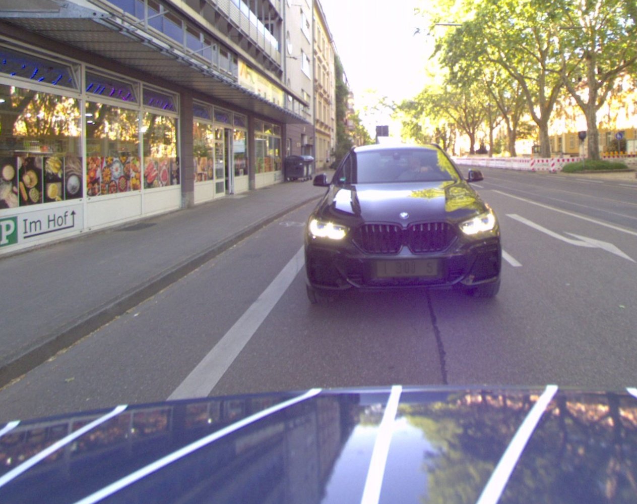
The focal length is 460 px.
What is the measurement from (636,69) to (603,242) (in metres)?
38.1

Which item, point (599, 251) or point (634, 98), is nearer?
point (599, 251)

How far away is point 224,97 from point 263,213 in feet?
11.4

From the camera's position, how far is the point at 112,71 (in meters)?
8.95

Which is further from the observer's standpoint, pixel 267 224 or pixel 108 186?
pixel 267 224

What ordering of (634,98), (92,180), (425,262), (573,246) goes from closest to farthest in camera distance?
(425,262) → (573,246) → (92,180) → (634,98)

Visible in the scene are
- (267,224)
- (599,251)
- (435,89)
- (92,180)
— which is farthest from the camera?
(435,89)

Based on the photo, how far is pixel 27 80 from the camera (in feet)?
27.7

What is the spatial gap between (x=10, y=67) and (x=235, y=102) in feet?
21.7

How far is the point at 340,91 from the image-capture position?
55.5 meters

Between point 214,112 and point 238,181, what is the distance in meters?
2.99

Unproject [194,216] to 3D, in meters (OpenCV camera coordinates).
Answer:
(-2.96, -0.96, 12.27)

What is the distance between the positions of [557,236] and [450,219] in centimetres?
540

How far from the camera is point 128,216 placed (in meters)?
10.2

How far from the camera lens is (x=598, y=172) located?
2928 centimetres

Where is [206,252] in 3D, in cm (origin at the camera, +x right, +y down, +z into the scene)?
(-176, -6, 827)

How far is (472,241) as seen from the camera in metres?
4.17

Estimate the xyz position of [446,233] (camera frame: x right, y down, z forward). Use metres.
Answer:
(1.18, -0.16, 4.06)

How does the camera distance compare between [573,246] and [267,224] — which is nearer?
[573,246]

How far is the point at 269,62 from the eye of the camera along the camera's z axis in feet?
73.5

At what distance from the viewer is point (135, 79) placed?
386 inches

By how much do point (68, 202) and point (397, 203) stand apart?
236 inches

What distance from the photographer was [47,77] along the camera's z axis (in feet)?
28.6
